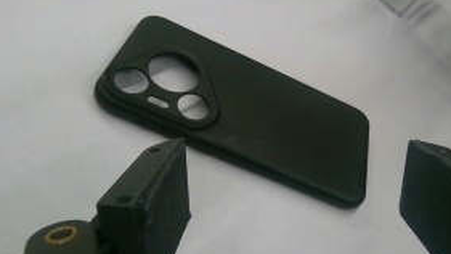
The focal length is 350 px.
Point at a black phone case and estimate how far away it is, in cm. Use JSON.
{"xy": [275, 127], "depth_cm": 20.9}
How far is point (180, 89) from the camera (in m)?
0.206
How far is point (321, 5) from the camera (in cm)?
31.0
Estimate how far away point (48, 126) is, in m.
0.171
